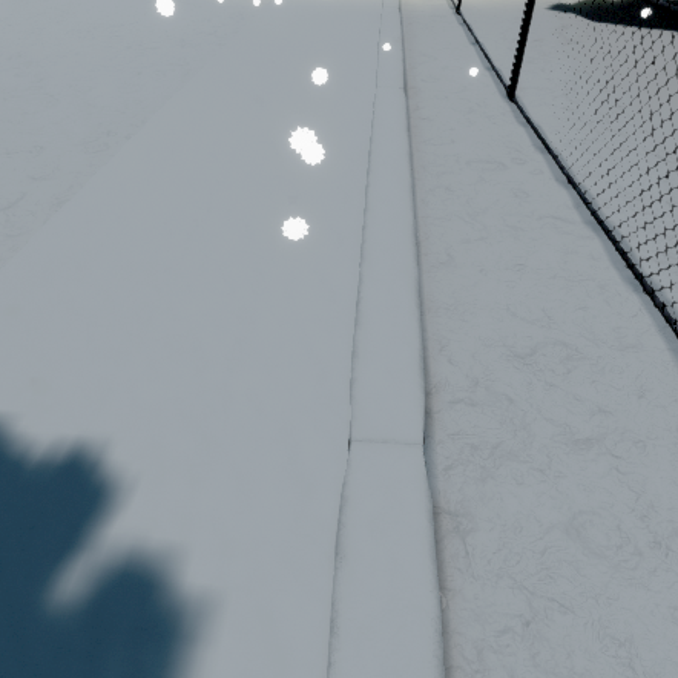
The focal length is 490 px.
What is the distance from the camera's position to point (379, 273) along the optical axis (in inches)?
123

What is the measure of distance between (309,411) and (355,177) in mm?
2498

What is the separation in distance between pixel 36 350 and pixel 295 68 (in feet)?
18.3

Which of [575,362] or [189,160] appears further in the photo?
[189,160]

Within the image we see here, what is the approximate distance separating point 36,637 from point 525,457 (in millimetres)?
2093

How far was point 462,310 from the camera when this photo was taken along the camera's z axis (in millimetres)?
3136

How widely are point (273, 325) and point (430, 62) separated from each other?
20.1 feet

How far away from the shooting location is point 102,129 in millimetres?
5485

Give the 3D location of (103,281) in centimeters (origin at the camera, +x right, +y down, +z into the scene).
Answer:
(-156, -39, 314)

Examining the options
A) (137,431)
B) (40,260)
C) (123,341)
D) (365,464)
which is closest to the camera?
(365,464)

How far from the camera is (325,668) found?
1672 mm

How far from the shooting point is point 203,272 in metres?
3.21

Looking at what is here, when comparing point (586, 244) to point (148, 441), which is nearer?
point (148, 441)

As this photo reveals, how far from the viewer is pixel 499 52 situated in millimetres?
7341

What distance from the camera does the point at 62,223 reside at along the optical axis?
3.68 m

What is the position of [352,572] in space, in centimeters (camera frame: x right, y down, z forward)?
(4, 84, 185)

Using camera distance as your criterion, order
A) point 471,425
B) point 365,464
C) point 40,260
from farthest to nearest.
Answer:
point 40,260
point 471,425
point 365,464

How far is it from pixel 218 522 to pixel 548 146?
4.55 metres

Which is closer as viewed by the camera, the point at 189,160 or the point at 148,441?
the point at 148,441

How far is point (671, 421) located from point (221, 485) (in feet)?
7.15

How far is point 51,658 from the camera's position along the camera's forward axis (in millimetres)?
1679

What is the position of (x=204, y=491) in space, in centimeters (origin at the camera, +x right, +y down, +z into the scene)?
(-58, 64, 210)

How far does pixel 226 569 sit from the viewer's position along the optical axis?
1.88 metres
